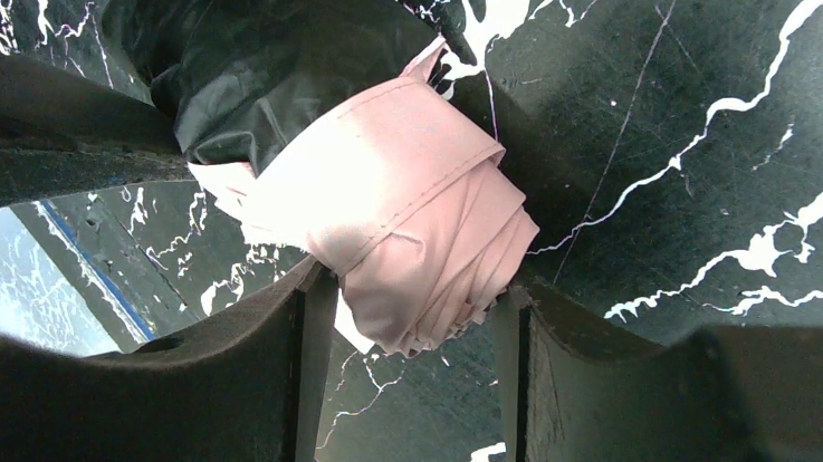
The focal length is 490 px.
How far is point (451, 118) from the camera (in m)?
0.122
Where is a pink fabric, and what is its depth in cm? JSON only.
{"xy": [385, 193], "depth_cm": 10.6}
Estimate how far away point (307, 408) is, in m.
0.101
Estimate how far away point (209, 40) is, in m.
0.112
